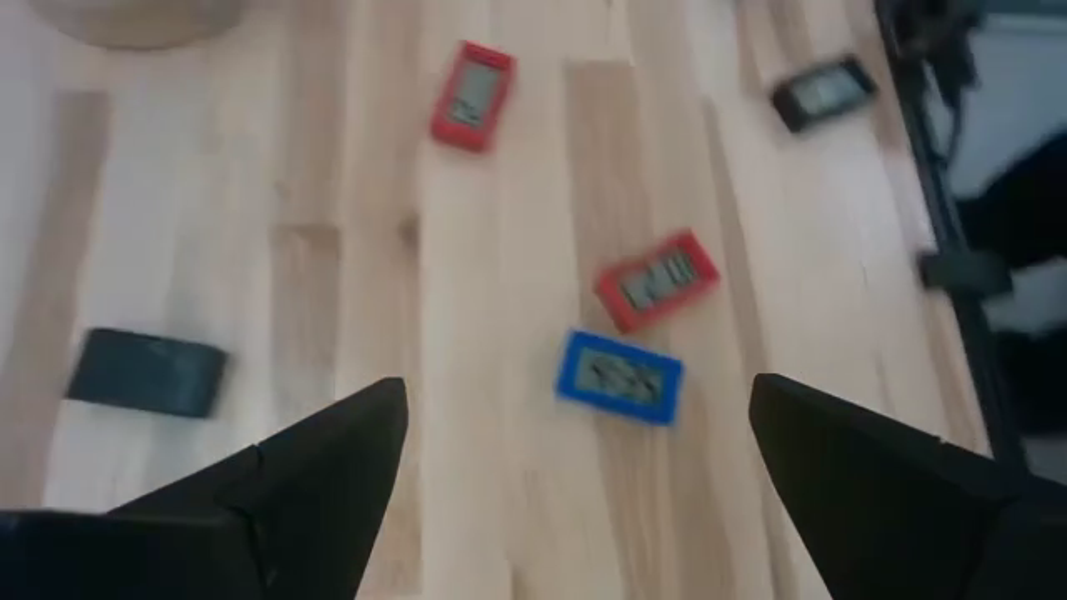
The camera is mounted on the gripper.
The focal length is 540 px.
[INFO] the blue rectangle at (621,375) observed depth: 11 inches
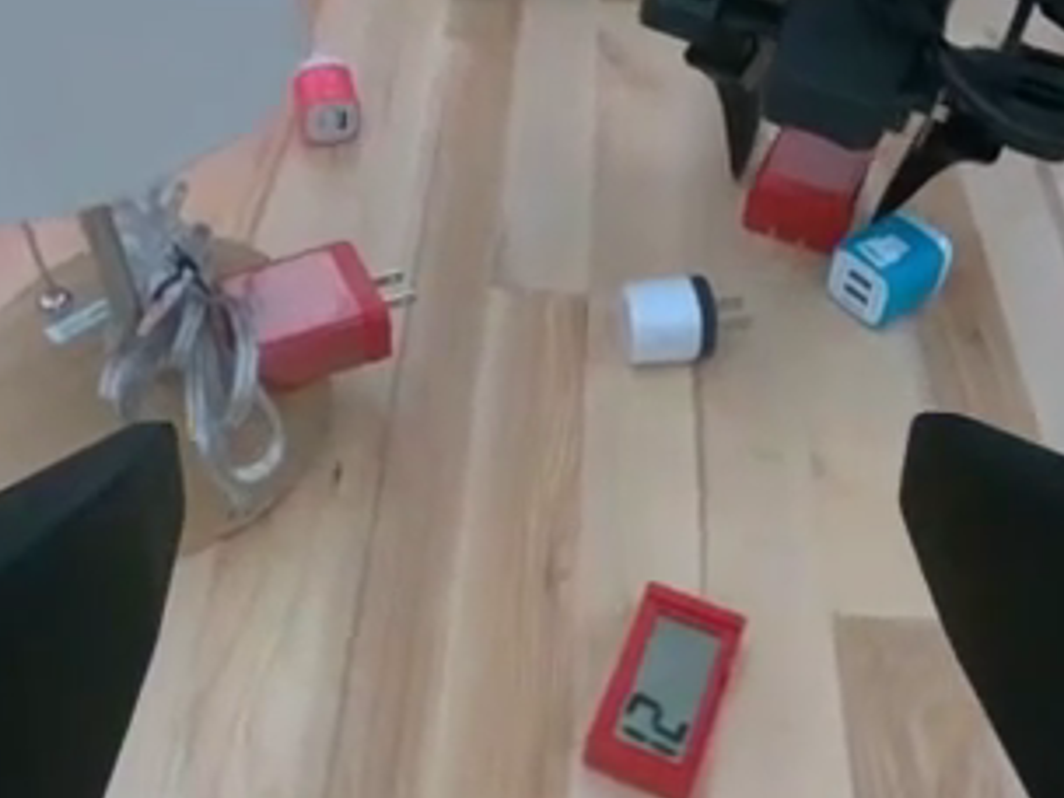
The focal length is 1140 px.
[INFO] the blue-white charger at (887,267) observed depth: 19 inches
